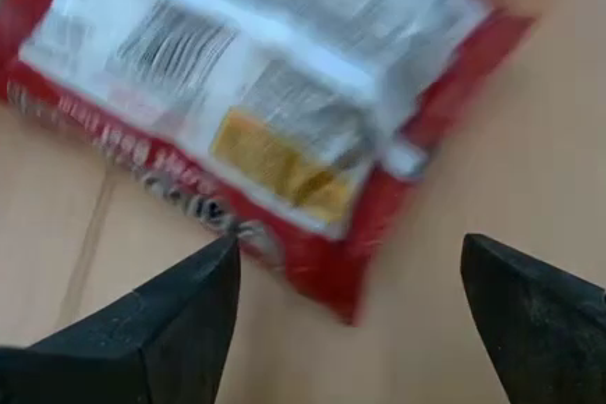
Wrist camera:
Query: What's the left-right separation from the fingertips to the red-silver packet seen at (266, 135)?
a) left: 22 millimetres
b) right: 22 millimetres
Result: a
Query: What's the remaining forward stroke to the red-silver packet seen at (266, 135) (mm)?
Result: 18 millimetres
